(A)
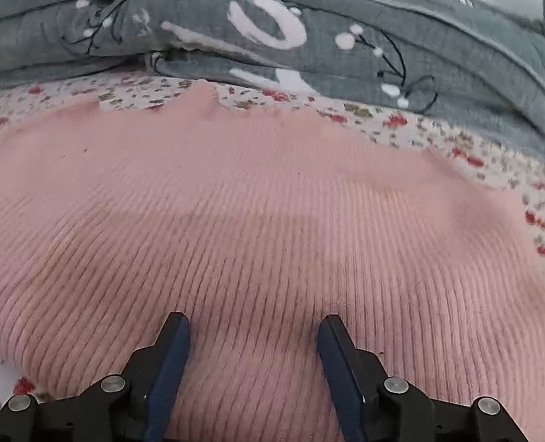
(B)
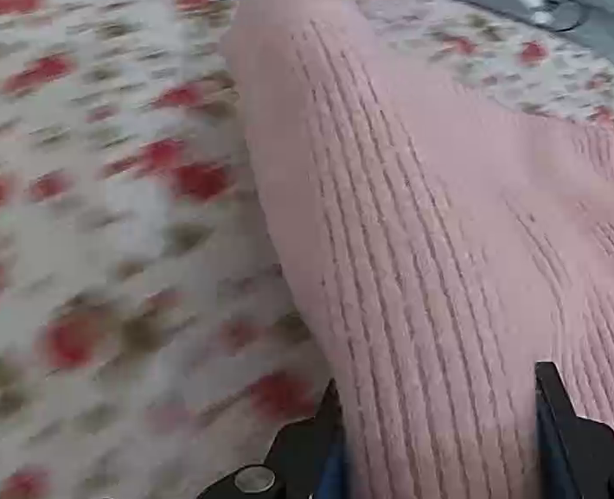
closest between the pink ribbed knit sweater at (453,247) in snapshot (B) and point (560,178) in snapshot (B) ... the pink ribbed knit sweater at (453,247) in snapshot (B)
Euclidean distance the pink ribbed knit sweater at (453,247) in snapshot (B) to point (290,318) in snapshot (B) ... 0.10 meters
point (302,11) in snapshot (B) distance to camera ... 0.17 meters
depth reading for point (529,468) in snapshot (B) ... 0.09 meters
